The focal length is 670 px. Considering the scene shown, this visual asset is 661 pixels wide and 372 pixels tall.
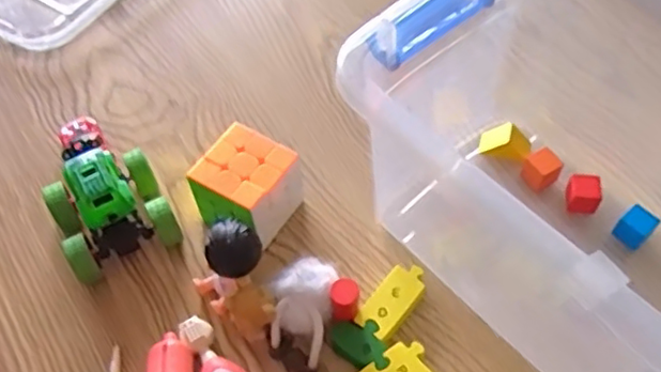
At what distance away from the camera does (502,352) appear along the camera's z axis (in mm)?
433

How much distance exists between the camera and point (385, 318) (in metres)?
0.43

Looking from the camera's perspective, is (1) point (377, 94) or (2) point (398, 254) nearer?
(1) point (377, 94)

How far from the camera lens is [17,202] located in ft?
1.68

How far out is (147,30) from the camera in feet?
2.06

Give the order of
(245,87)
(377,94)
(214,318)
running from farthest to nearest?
(245,87) > (214,318) > (377,94)

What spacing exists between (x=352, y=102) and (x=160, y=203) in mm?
167

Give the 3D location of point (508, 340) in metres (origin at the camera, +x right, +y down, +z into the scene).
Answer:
(0.117, 0.102, 0.438)

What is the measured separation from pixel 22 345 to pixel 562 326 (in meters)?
0.36

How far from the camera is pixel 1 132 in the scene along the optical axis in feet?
1.80

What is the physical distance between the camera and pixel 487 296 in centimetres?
44.9

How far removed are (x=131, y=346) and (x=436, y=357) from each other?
20.5cm

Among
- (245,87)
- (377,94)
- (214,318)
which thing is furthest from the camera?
(245,87)

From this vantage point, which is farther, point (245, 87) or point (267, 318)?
point (245, 87)

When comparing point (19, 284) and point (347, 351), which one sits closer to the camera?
point (347, 351)

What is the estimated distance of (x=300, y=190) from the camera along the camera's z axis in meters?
0.50

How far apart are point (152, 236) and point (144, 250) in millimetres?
11

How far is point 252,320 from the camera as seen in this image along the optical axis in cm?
41.7

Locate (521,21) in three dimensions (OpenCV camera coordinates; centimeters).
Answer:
(13.4, -11.5, 47.9)

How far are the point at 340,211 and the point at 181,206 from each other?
4.71 inches

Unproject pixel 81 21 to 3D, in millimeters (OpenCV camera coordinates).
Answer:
(-224, -147, 614)

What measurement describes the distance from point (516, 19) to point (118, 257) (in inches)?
12.86

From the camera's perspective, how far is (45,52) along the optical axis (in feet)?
1.98
